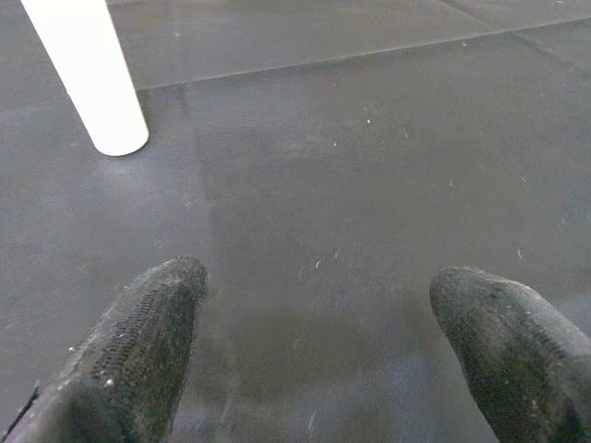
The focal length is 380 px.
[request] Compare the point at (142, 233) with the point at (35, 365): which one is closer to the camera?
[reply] Between the point at (142, 233) and the point at (35, 365), the one more in the foreground is the point at (35, 365).
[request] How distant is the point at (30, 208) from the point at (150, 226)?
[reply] Measured in 3D, the distance from the point at (150, 226) to the point at (30, 208) is 6.8 cm.
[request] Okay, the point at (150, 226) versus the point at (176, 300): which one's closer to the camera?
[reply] Looking at the point at (150, 226) and the point at (176, 300), what sits nearer the lens is the point at (176, 300).
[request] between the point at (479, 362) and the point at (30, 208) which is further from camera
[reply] Of the pair the point at (479, 362) and the point at (30, 208), the one farther out is the point at (30, 208).
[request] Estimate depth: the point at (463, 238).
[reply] The distance from the camera to the point at (463, 238) is 17.7 cm.
